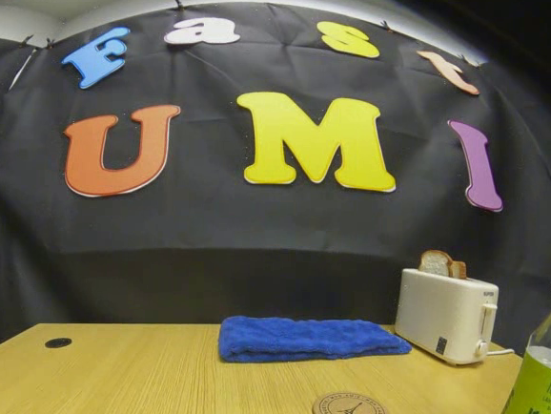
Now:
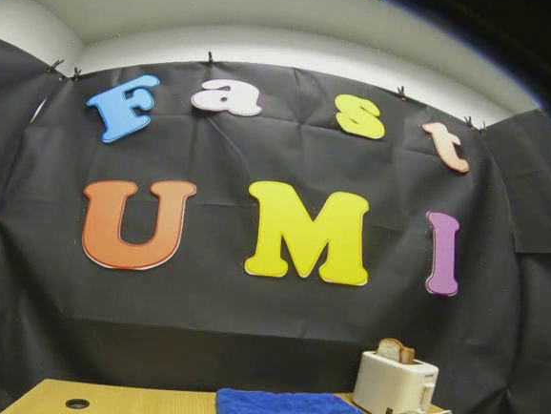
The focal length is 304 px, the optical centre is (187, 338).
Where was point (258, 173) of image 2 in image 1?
[246, 86]
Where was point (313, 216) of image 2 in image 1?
[316, 121]
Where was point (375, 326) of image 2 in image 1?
[413, 239]
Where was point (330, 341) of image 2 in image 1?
[360, 256]
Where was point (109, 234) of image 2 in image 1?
[91, 164]
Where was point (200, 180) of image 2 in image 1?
[184, 102]
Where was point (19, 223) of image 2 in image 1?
[4, 174]
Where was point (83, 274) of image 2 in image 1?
[68, 207]
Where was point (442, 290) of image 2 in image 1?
[486, 204]
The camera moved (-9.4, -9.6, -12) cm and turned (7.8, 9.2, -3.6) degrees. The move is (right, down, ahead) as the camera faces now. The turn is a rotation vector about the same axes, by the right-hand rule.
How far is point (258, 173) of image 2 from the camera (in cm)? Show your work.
In image 1: (246, 86)
Lens distortion: too large to triangulate
Depth by eye ≈ 68.8 cm
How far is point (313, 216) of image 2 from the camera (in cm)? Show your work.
In image 1: (316, 121)
Lens distortion: too large to triangulate
Depth by eye ≈ 68.7 cm
